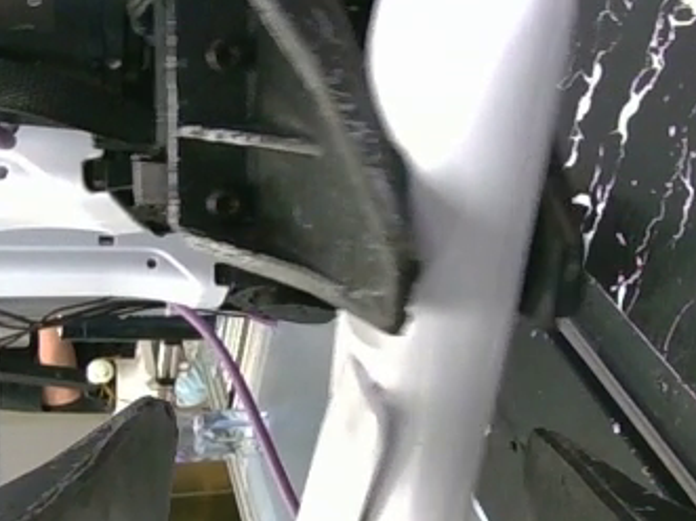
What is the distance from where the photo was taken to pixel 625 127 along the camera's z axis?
0.389 m

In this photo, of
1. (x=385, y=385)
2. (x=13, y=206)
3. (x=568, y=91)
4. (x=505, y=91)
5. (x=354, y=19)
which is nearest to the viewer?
(x=505, y=91)

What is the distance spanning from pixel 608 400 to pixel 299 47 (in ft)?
1.005

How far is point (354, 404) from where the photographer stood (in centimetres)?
14.6

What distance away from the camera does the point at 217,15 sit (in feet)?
0.560

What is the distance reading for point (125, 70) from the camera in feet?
0.812

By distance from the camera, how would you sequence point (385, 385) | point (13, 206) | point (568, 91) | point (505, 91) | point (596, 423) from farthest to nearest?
1. point (568, 91)
2. point (596, 423)
3. point (13, 206)
4. point (385, 385)
5. point (505, 91)

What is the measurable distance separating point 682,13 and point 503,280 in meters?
0.284

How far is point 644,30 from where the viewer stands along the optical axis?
38.0cm

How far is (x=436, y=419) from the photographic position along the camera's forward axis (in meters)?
0.136

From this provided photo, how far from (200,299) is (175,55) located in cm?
30.3

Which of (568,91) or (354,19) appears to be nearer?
(354,19)

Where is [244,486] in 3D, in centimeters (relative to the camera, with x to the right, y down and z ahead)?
(-12.7, 27.9, 99.7)

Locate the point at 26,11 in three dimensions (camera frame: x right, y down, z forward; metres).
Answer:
(-0.088, -0.068, 0.233)

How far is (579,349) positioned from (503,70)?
32.8 centimetres

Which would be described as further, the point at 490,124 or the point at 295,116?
the point at 295,116

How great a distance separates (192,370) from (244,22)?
1.148 metres

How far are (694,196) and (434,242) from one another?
25.8 centimetres

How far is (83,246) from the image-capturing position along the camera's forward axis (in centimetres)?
43.9

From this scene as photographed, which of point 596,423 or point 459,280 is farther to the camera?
point 596,423

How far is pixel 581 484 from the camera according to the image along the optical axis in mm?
107

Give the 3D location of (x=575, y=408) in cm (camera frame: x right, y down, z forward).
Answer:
(11.5, 7.5, 40.9)

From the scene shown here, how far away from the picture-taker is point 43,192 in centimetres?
32.4
